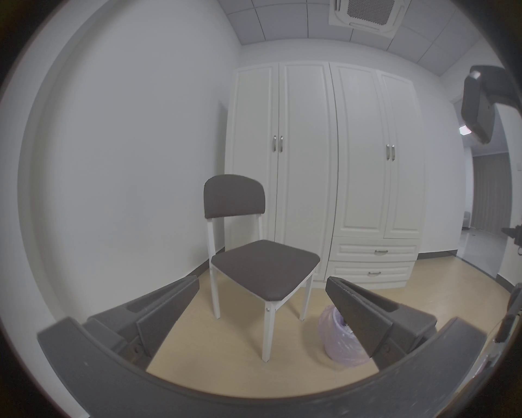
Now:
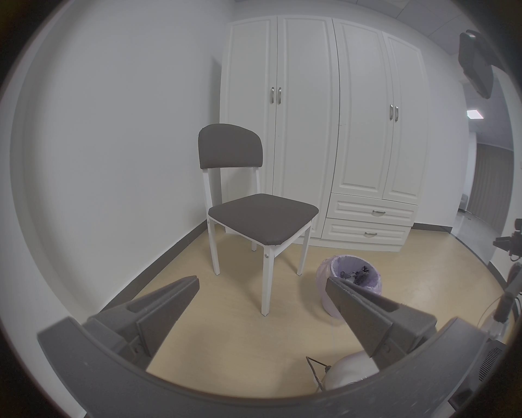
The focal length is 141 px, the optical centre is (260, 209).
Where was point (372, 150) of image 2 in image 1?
[371, 191]
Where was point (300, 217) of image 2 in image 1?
[301, 269]
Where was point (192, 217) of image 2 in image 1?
[195, 257]
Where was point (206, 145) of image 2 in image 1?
[211, 197]
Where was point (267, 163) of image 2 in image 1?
[270, 210]
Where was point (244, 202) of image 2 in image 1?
[247, 251]
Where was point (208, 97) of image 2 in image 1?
[215, 141]
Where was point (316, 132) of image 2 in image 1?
[316, 179]
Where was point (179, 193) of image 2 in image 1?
[183, 235]
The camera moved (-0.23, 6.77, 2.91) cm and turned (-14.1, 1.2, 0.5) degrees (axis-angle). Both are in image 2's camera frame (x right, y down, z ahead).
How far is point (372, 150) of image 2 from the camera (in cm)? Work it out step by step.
In image 1: (371, 191)
Lens distortion: too large to triangulate
Depth ~ 72.2 cm
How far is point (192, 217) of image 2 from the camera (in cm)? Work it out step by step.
In image 1: (195, 257)
Lens distortion: too large to triangulate
Depth ~ 106.4 cm
